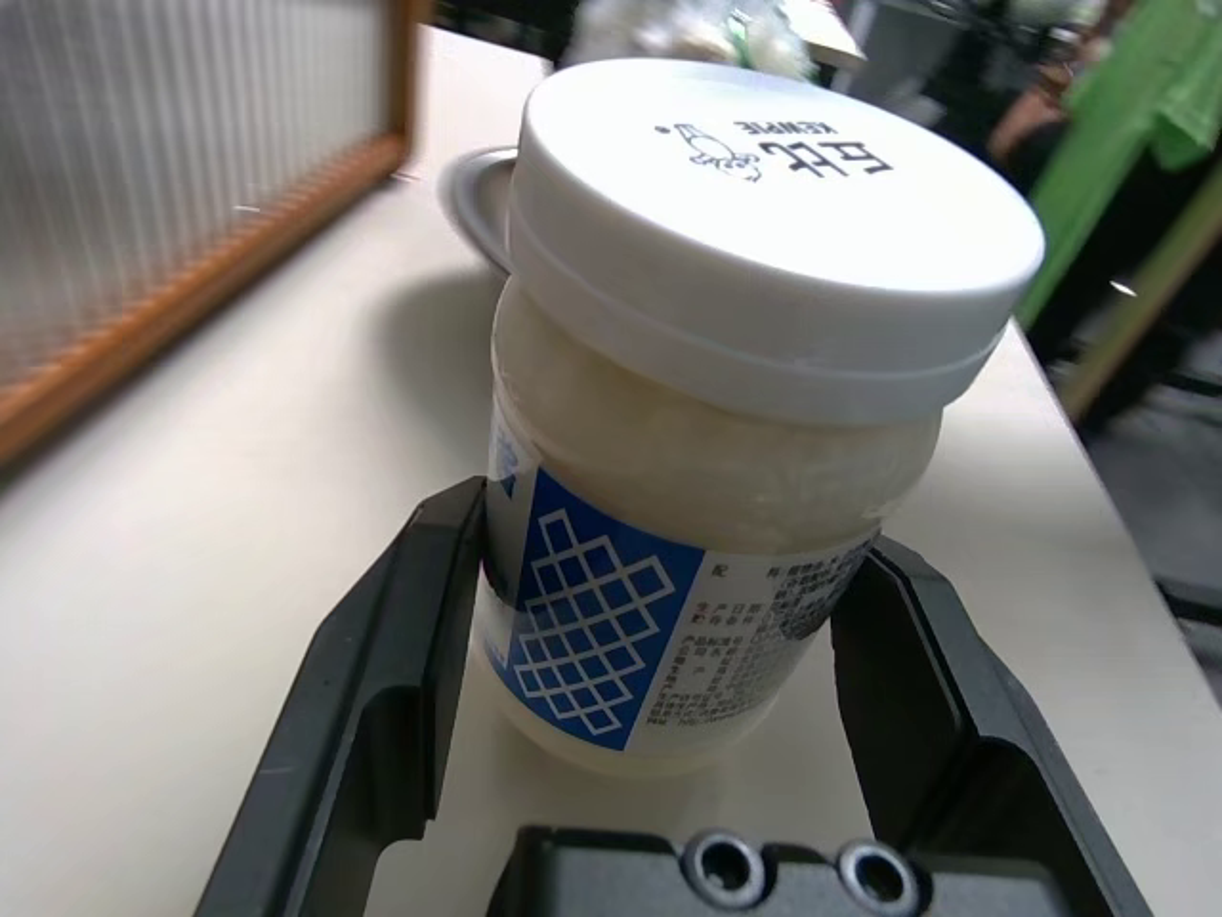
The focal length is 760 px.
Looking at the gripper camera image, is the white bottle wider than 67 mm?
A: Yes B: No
B

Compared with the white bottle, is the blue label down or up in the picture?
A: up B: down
B

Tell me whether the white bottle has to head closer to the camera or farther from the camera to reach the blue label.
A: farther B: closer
A

